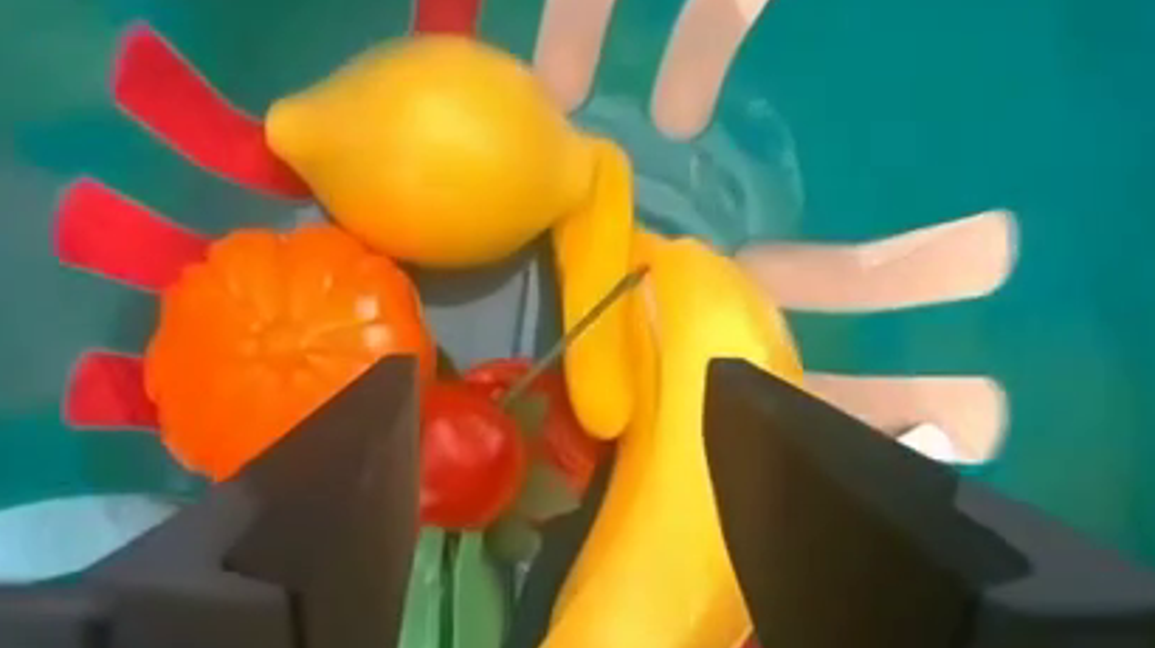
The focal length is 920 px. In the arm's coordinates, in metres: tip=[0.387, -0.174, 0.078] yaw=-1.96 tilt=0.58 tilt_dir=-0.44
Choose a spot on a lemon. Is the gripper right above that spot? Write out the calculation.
Lemon: at (421, 142)
Where the gripper would land: (516, 432)
Offset right in the picture ≈ -0.017 m
Offset up in the picture ≈ 0.048 m
Picture right, in the arm's axes = (cos(yaw), sin(yaw)) = (cos(-1.96), sin(-1.96)) = (-0.379, -0.925)
Picture up, in the arm's axes = (-sin(yaw), cos(yaw)) = (0.925, -0.379)
Move = offset right × picture right + offset up × picture up = -0.017 × (-0.379, -0.925) + 0.048 × (0.925, -0.379) = (0.051, -0.002) m
Goal = tip + move = (0.387, -0.174) + (0.051, -0.002) = (0.438, -0.176) m
Length of the move = √(0.051² + (-0.002)²) = 0.051 m
Lined up (within 0.02 m)? 0.051 ≥ 0.02, so no
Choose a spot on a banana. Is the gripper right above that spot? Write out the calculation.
Banana: at (660, 463)
Where the gripper would land: (516, 432)
Offset right in the picture ≈ 0.025 m
Offset up in the picture ≈ -0.006 m
Picture right, in the arm's axes = (cos(yaw), sin(yaw)) = (cos(-1.96), sin(-1.96)) = (-0.379, -0.925)
Picture up, in the arm's axes = (-sin(yaw), cos(yaw)) = (0.925, -0.379)
Move = offset right × picture right + offset up × picture up = 0.025 × (-0.379, -0.925) + (-0.006) × (0.925, -0.379) = (-0.015, -0.021) m
Goal = tip + move = (0.387, -0.174) + (-0.015, -0.021) = (0.372, -0.195) m
Length of the move = √((-0.015)² + (-0.021)²) = 0.026 m
Lined up (within 0.02 m)? 0.026 ≥ 0.02, so no
